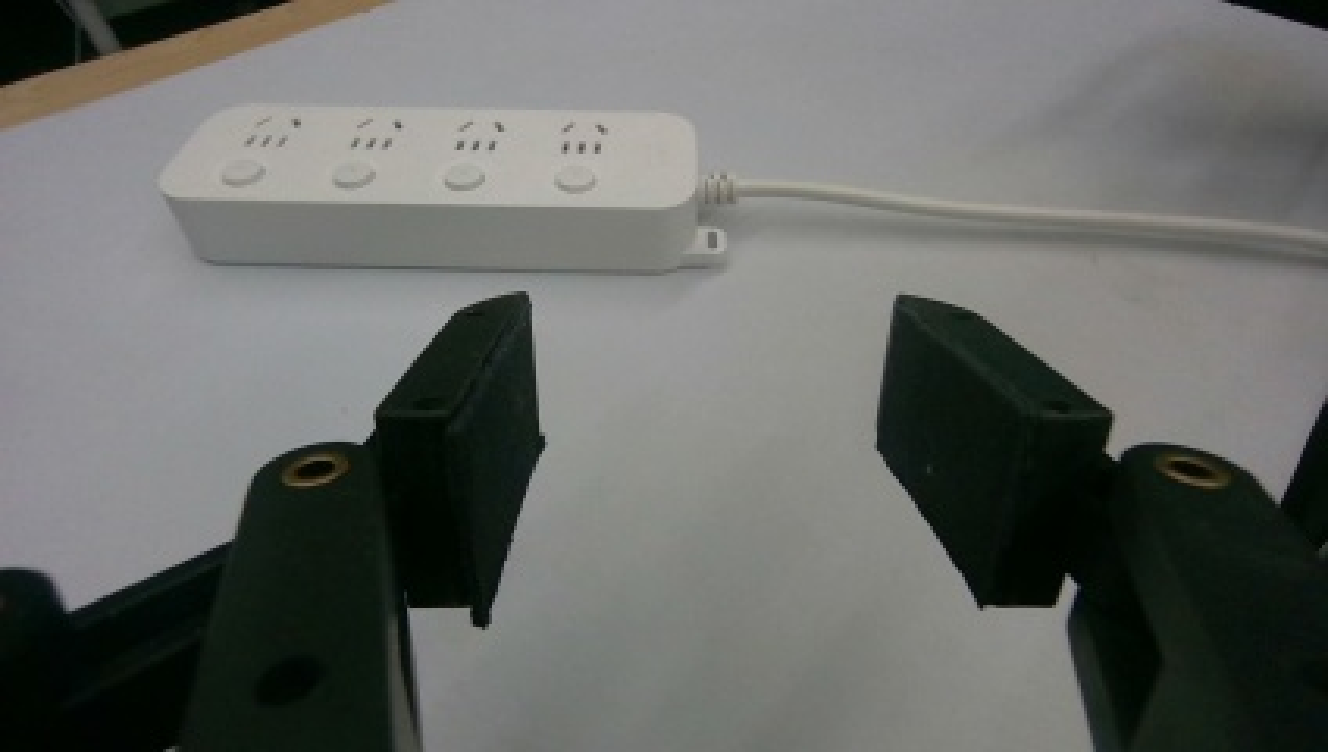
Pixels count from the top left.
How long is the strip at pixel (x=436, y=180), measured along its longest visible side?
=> It's 20.1 cm long.
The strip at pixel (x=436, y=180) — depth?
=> The camera is 25.3 cm from the strip at pixel (x=436, y=180).
